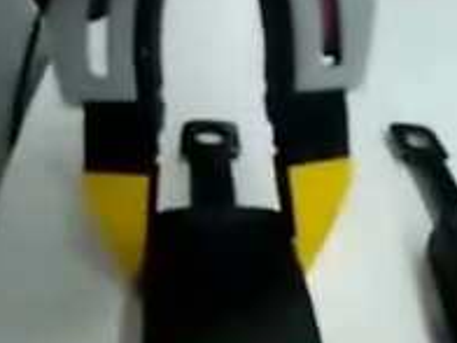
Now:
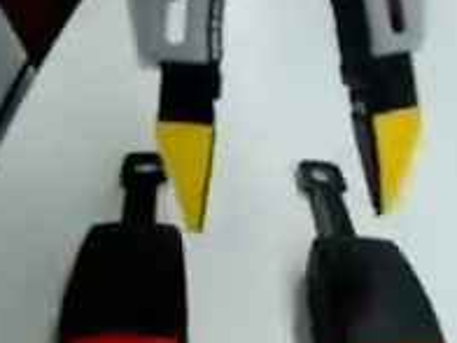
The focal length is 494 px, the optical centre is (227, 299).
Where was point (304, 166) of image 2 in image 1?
[395, 130]
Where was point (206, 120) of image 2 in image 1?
moved
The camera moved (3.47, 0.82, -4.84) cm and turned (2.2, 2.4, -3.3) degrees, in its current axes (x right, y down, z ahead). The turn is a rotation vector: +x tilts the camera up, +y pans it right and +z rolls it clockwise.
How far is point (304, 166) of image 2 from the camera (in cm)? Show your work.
In image 1: (395, 130)
Lens distortion: too large to triangulate
Estimated depth ≈ 28.7 cm
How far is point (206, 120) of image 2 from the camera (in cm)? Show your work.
In image 1: it moved, so can't triangulate
Estimated depth ≈ 16.6 cm
